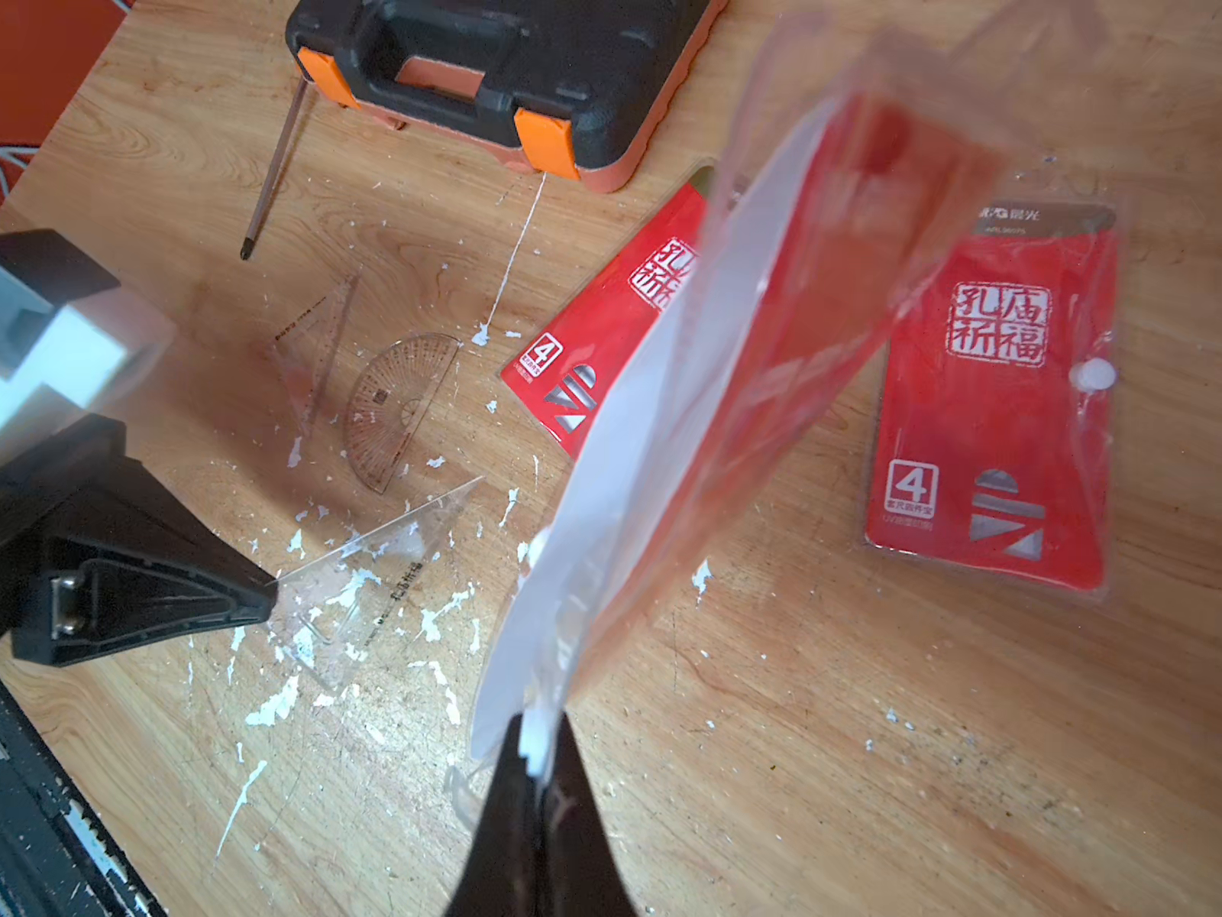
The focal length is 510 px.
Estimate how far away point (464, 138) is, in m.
0.357
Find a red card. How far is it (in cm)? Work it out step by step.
Position in the image: (990, 475)
Edge pixels: (985, 569), (1002, 201)
Size in pixels = √((1002 - 985)² + (569 - 201)²) = 368 px
True size ≈ 16.5 cm
Distance = focal length · true size / size in pixels = 510 · 16.5 / 368 = 22.9 cm
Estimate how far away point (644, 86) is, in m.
0.274
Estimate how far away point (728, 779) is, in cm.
22.1
